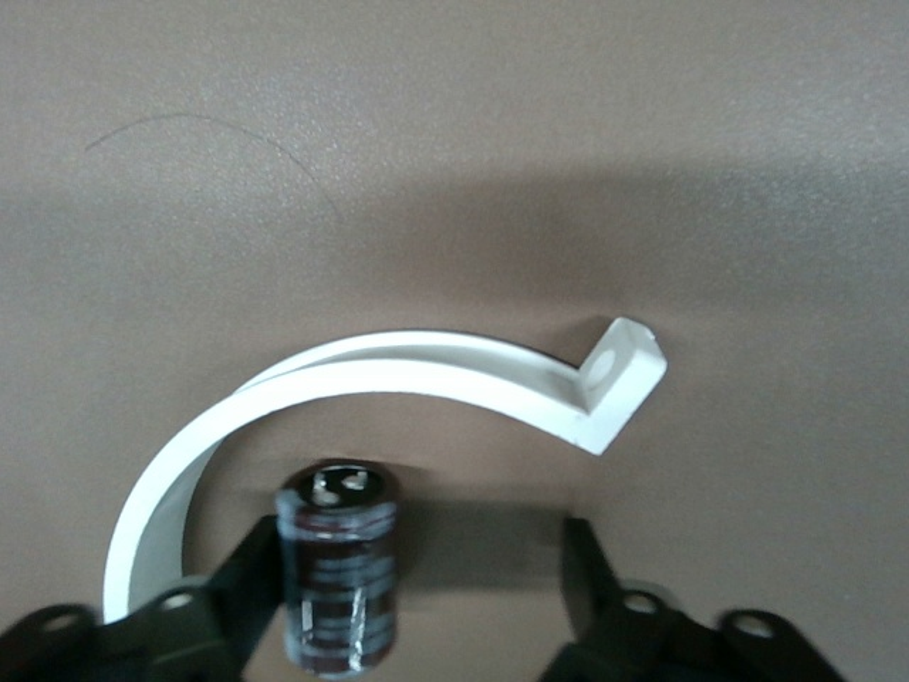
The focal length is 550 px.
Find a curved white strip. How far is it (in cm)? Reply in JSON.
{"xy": [428, 367], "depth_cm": 11.7}
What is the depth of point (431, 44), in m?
0.123
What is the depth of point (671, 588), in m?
0.155
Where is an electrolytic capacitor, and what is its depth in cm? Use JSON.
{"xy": [343, 570], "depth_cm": 13.1}
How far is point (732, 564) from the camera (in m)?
0.152
